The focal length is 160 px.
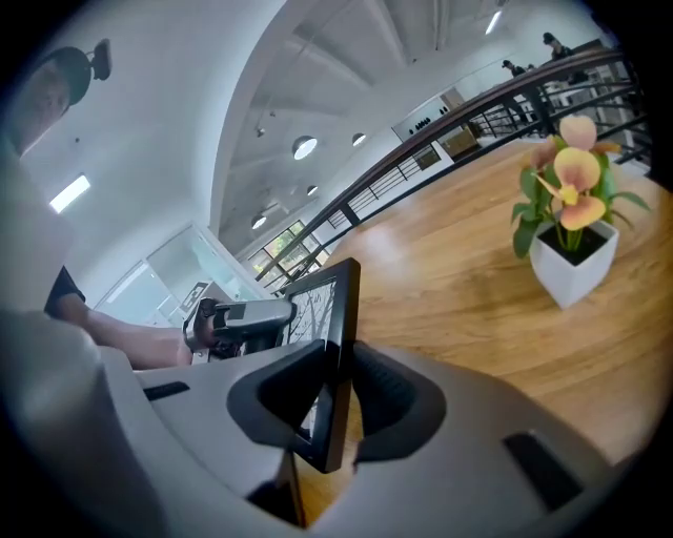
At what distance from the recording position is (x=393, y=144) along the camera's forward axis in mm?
4373

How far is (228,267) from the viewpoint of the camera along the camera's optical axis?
86.62 inches

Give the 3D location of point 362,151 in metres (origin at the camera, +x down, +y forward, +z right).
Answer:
(-4.001, 4.875, 0.839)

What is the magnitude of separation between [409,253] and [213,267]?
325.8cm

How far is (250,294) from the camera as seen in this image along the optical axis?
2.476 metres

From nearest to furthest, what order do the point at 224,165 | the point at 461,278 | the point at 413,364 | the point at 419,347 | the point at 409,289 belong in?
1. the point at 413,364
2. the point at 419,347
3. the point at 461,278
4. the point at 409,289
5. the point at 224,165

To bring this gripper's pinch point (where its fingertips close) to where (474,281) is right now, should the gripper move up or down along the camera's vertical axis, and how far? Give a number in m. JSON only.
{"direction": "up", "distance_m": 0.032}

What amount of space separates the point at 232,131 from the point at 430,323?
6.163 ft

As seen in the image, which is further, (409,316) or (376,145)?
(376,145)

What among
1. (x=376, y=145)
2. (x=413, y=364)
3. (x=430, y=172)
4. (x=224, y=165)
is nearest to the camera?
(x=413, y=364)

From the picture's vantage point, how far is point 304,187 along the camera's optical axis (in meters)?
5.741

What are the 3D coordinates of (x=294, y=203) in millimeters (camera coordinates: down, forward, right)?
(-2268, 5490, -1590)

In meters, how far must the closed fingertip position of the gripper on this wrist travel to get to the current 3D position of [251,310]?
0.098

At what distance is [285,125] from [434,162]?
4301 mm

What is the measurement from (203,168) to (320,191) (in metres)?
5.367

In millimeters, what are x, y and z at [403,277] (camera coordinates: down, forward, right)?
(25, 292, 125)

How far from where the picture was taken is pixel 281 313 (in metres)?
0.149

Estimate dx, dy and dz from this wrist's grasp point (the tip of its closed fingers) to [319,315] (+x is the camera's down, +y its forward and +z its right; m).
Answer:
(-0.011, 0.021, -0.009)

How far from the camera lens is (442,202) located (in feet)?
1.350

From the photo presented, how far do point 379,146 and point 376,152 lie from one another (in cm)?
22.8

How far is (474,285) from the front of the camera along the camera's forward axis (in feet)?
0.559

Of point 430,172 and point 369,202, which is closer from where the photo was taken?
point 430,172

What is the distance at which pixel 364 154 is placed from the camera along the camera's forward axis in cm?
491.5

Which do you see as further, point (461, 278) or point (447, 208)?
point (447, 208)

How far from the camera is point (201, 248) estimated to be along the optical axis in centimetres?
223.6

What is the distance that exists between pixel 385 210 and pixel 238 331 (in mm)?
811

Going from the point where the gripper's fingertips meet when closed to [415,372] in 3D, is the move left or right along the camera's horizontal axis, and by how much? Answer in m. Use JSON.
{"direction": "right", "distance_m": 0.044}
